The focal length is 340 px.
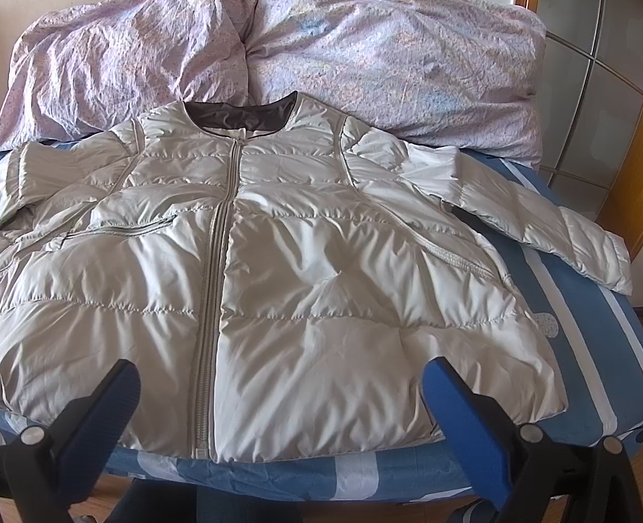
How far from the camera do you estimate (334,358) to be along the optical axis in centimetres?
20.2

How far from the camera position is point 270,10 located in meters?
0.486

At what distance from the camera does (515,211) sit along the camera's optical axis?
38.8 centimetres

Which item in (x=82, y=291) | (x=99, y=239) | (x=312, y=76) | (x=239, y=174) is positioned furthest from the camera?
(x=312, y=76)

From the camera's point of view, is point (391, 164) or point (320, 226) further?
point (391, 164)

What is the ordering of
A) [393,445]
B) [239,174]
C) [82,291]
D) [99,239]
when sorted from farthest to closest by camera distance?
[239,174] > [99,239] > [82,291] > [393,445]

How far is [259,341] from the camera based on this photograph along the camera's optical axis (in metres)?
0.213

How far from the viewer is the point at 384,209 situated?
0.341 meters

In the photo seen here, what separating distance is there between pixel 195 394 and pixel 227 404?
2.3cm

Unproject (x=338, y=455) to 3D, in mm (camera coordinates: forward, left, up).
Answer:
(199, -14, -127)

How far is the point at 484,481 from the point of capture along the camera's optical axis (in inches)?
2.64

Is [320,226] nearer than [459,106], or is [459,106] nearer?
[320,226]

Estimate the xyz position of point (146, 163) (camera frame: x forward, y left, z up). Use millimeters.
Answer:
(400, 230, 133)

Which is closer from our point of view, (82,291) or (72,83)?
(82,291)

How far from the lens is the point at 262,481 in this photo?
0.184 meters

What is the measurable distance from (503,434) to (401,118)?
564 mm

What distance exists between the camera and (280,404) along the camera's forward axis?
180 millimetres

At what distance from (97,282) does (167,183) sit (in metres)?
0.170

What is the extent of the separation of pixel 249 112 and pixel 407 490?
54.4 centimetres

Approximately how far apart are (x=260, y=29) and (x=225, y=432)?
2.054ft

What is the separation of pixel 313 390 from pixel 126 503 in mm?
386

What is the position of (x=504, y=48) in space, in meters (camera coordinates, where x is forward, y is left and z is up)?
(0.492, -0.363, 0.402)

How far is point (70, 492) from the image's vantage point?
49 mm
